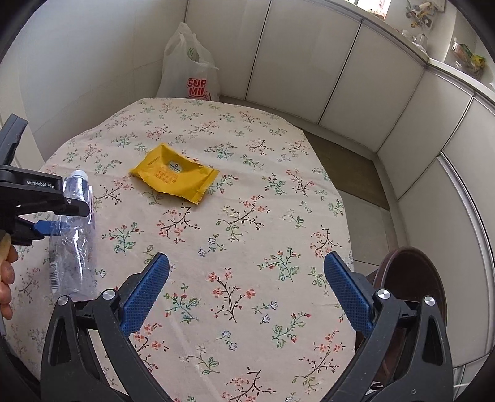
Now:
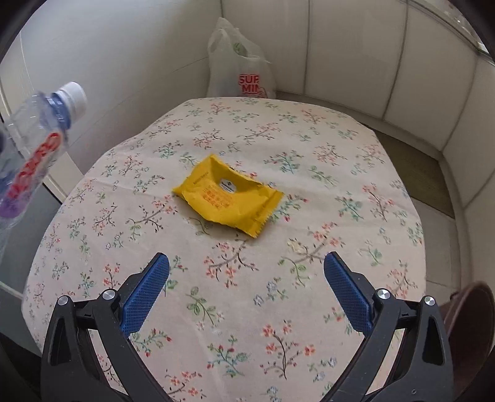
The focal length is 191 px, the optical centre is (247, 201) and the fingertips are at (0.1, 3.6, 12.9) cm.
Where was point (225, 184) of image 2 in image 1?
[173, 166]
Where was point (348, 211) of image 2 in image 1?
[272, 187]
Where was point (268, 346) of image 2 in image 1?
[214, 291]
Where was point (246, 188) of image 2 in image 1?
[189, 168]
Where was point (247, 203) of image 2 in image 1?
[191, 179]
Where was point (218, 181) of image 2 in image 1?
[167, 164]
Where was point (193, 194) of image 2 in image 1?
[147, 173]
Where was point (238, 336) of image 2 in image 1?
[188, 284]
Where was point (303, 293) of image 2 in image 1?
[238, 246]
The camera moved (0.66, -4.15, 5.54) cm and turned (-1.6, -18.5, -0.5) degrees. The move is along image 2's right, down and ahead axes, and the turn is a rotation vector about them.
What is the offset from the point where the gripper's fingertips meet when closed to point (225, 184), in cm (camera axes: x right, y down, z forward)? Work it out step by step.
In image 1: (173, 166)
Lens distortion: too large to triangulate
Depth: about 23.7 cm
Right of the camera = (x - centre x) * depth / focal length = (225 - 247) * 23.7 / 191 = -2.7 cm
Down from the camera = (y - centre y) * depth / focal length = (184 - 201) * 23.7 / 191 = -2.1 cm
From the fingertips = (right, down, depth) - fingertips = (-2.7, -2.1, 23.7) - (0.1, 3.6, 12.9) = (-2.8, -5.7, 10.8) cm
Between the fingers? no
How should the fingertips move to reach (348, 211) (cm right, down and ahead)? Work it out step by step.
In image 1: (272, 187)
Lens distortion: noticeable, but triangulation still works here
With the camera's turn undone = (272, 187) rotated by (1.6, 18.5, 0.5) degrees = (340, 180)
Shift in y = 180 - 211 = -31 px
Pixels from centre = 180 - 201 = -21 px
Depth = (focal length * move down - pixels from centre * move ahead) / shift = (191 * (-4.15) - (-21) * 5.54) / (-31) = (-792.65 - (-116.34)) / (-31) = -676.31 / (-31) = 21.8 cm
Right of the camera: about 12.7 cm
Down from the camera: about 1.2 cm
From the fingertips = (right, down, depth) - fingertips = (12.7, 1.2, 21.8) - (0.1, 3.6, 12.9) = (12.6, -2.4, 8.9) cm
Between the fingers? no
